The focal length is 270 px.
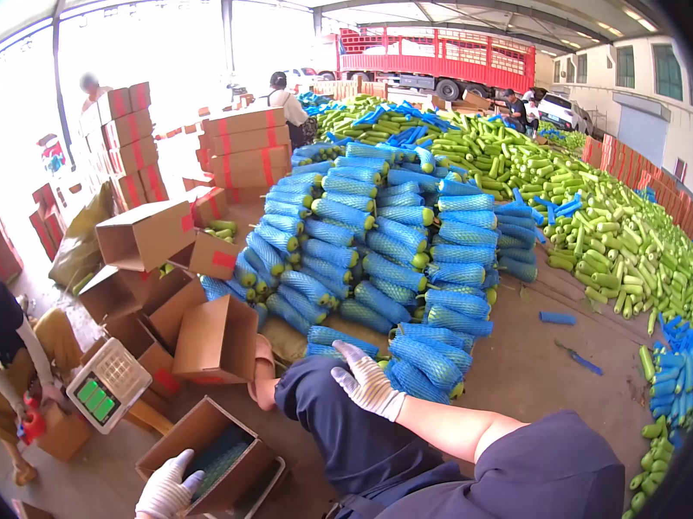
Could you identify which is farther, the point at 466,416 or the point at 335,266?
the point at 335,266

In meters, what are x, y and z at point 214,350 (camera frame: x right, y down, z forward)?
(-0.355, 0.253, 0.631)

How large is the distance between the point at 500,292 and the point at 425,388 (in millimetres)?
735

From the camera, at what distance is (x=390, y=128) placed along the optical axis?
2.225 m

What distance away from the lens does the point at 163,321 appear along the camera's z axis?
729 mm

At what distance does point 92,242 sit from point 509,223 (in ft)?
8.145

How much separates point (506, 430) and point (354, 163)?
1.121 meters

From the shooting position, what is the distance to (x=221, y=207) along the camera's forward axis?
1.601 m

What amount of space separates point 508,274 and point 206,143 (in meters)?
2.086

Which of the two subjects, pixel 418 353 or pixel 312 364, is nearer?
pixel 312 364

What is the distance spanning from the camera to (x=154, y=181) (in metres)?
1.279

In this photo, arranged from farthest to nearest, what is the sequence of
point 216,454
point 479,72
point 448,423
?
1. point 479,72
2. point 216,454
3. point 448,423

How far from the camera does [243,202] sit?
5.661 ft

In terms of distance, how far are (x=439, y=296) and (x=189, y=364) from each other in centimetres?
82.8

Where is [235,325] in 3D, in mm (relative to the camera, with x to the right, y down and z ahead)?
(-341, 207, 757)

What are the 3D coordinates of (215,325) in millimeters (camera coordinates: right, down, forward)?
(-368, 193, 677)

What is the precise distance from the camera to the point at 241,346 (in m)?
0.750

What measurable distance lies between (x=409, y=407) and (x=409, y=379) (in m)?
0.304

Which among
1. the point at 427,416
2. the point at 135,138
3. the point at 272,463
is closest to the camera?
the point at 427,416

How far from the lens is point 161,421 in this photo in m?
0.546

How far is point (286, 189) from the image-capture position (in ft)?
3.857

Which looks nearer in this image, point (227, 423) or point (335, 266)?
point (227, 423)

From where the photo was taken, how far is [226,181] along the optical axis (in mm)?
1650
